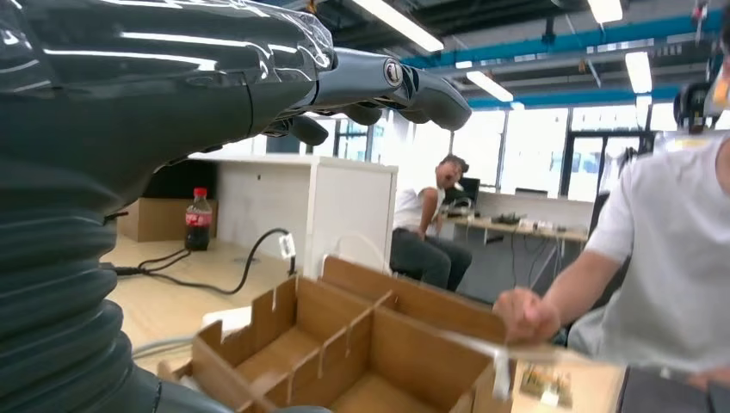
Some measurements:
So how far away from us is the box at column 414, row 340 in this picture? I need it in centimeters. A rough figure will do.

~24 centimeters

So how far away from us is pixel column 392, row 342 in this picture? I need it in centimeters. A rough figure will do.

~25 centimeters

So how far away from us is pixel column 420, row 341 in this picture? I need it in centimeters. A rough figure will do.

~24 centimeters

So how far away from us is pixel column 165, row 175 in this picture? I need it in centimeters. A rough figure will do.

~94 centimeters

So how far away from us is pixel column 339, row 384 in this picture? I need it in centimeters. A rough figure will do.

~25 centimeters

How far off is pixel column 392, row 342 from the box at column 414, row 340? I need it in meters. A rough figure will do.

~0.02 meters

